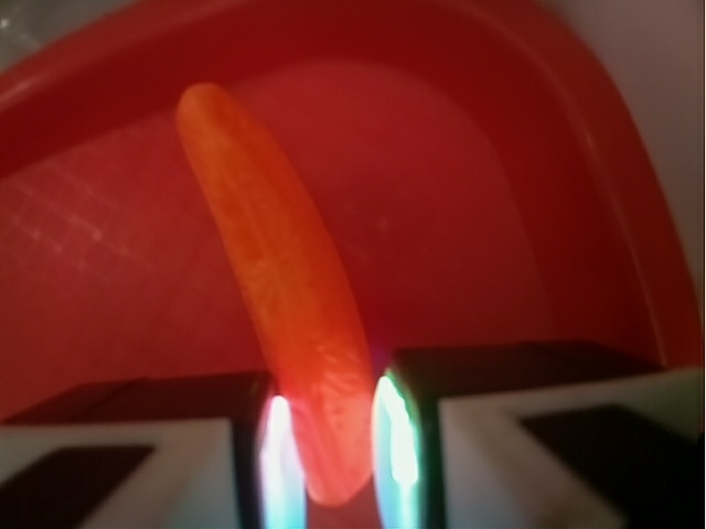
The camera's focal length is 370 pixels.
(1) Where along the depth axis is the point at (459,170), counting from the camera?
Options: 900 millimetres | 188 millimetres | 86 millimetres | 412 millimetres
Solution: 86 millimetres
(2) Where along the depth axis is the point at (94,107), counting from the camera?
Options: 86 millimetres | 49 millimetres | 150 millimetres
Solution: 86 millimetres
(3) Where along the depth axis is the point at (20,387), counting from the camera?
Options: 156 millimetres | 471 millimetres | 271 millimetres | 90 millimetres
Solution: 90 millimetres
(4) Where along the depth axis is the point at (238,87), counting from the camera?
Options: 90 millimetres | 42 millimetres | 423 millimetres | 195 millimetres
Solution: 90 millimetres
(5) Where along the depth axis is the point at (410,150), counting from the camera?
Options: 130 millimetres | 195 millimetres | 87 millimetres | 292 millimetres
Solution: 87 millimetres
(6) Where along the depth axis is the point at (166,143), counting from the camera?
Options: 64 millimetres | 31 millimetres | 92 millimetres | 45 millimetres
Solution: 92 millimetres
